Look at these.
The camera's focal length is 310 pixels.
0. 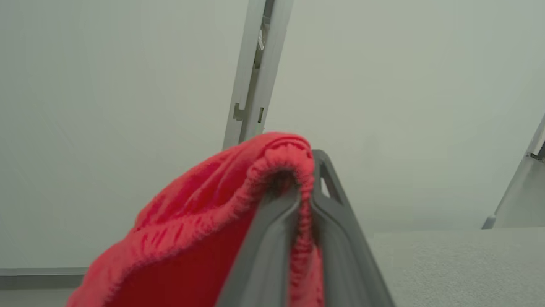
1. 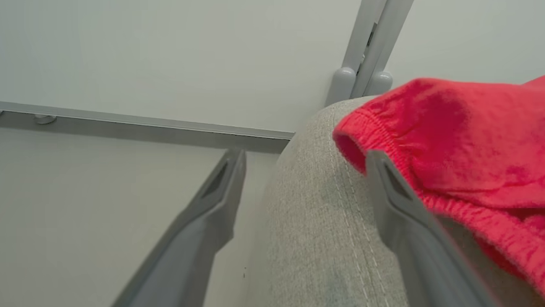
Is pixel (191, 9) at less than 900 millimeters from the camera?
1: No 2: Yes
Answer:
2: Yes
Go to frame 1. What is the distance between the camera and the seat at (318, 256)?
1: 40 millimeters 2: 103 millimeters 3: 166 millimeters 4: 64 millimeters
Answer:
3: 166 millimeters
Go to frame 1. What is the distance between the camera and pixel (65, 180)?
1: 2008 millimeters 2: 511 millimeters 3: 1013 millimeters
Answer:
2: 511 millimeters
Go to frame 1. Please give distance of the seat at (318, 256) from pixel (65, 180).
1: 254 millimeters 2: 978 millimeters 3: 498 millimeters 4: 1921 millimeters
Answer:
3: 498 millimeters
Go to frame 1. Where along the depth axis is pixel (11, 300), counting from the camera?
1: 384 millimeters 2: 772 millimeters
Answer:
1: 384 millimeters
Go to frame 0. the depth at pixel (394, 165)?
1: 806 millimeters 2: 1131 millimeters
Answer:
1: 806 millimeters
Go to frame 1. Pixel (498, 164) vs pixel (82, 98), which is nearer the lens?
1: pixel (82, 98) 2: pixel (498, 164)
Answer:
2: pixel (498, 164)
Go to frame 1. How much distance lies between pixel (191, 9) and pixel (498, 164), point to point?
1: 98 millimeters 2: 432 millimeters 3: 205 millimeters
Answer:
2: 432 millimeters
